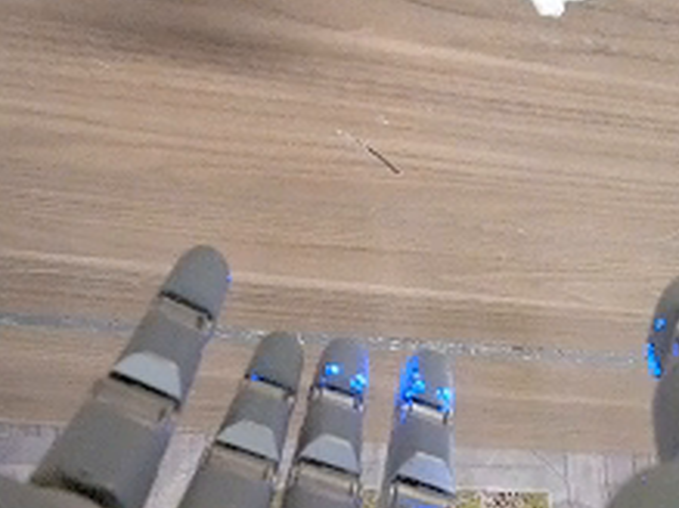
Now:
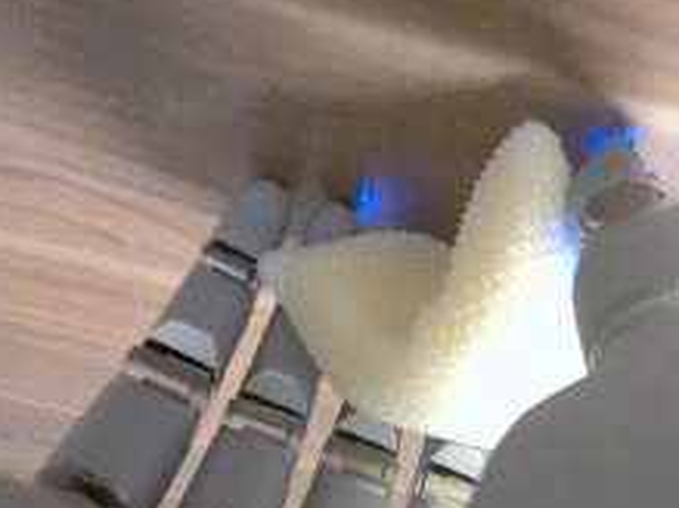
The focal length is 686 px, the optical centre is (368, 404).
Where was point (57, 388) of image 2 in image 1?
[52, 225]
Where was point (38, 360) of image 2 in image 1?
[36, 185]
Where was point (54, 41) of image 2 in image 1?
out of view
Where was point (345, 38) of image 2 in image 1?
out of view
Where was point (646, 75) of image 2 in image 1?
out of view
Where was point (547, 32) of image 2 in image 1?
out of view
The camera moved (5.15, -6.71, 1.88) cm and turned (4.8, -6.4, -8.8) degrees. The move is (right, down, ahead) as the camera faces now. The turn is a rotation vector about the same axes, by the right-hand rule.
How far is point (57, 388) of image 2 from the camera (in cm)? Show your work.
Same point in image 1: (52, 225)
Lens distortion: small, but non-square pixels can throw off triangulation
Depth by eye ≈ 35.0 cm
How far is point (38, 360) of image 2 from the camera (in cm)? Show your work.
Same point in image 1: (36, 185)
Lens distortion: small, but non-square pixels can throw off triangulation
Depth by eye ≈ 32.0 cm
